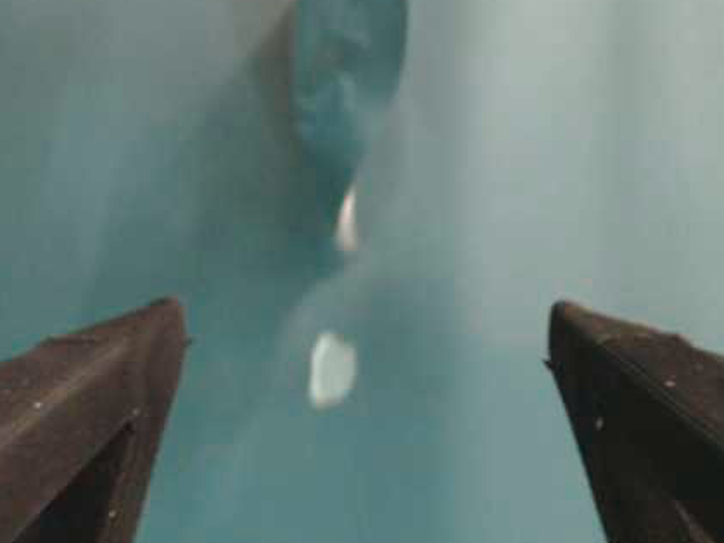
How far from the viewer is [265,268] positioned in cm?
29.8

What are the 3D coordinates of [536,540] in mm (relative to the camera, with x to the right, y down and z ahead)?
(44, 67, 273)

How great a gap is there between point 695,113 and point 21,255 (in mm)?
197

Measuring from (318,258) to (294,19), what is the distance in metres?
0.08

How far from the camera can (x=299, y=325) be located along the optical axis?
0.958 ft

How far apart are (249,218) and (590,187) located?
9.7cm

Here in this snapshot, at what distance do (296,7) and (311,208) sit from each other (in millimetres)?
60

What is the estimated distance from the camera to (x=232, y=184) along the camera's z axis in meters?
0.31

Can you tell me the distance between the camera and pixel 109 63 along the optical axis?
1.048 ft

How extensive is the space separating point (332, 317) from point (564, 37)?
0.12m

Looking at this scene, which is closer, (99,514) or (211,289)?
(99,514)

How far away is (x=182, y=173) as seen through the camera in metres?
0.31

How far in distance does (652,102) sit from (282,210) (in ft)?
0.38

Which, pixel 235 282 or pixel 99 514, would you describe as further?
pixel 235 282

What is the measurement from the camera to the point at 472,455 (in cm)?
28.1

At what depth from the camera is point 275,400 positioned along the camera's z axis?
0.28 m

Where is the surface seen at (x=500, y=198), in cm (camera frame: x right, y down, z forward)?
(3.9, -2.1, 31.1)

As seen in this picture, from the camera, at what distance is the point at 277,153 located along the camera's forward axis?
31.3 cm

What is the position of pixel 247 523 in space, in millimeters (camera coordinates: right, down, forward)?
(-28, 61, 270)

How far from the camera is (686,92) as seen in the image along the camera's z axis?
1.080 ft

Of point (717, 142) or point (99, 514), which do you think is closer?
point (99, 514)
